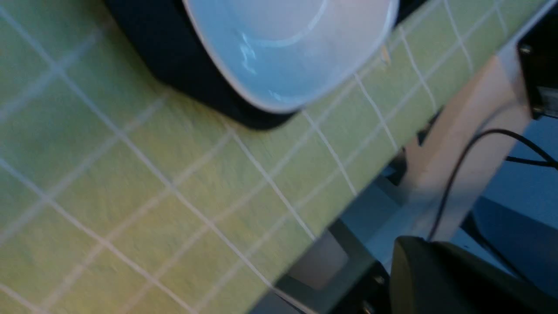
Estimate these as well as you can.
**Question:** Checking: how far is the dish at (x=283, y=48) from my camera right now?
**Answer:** About 23.7 cm

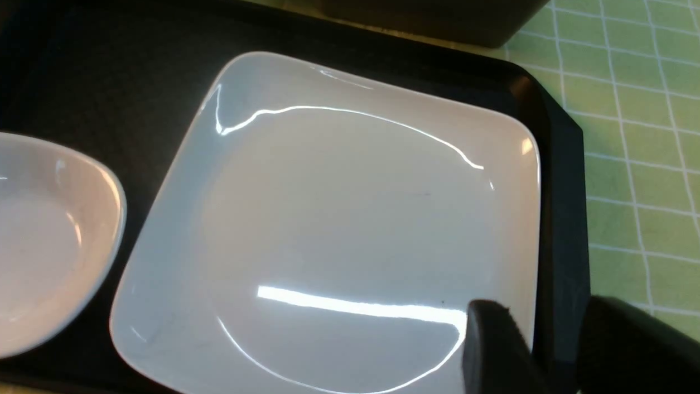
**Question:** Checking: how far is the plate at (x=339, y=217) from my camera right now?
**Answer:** About 34.1 cm

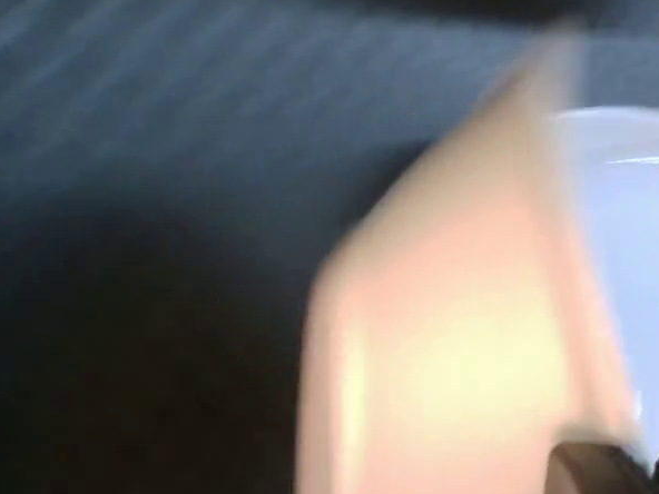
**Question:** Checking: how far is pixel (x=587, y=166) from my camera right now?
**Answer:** About 34.8 cm

